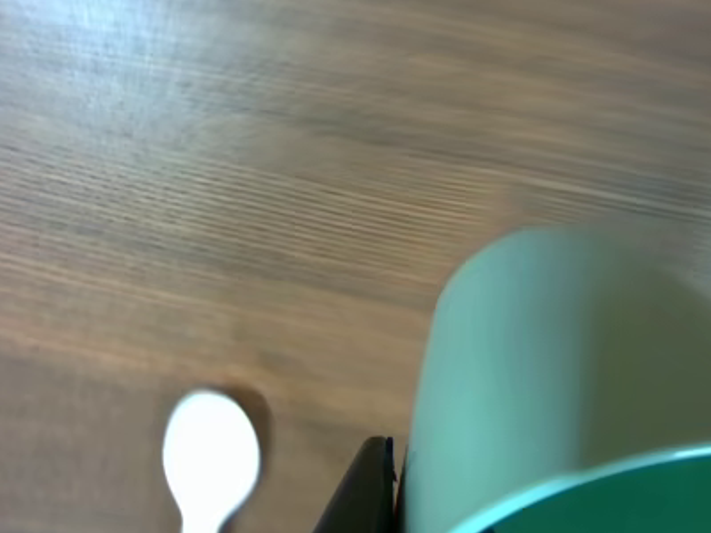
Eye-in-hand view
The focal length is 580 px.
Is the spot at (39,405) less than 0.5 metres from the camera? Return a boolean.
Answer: True
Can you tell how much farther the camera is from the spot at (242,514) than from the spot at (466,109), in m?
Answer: 0.053
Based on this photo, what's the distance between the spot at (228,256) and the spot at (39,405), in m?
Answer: 0.090
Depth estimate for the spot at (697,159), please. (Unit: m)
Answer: 0.174
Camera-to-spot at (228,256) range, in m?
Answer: 0.192
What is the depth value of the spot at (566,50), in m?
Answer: 0.166
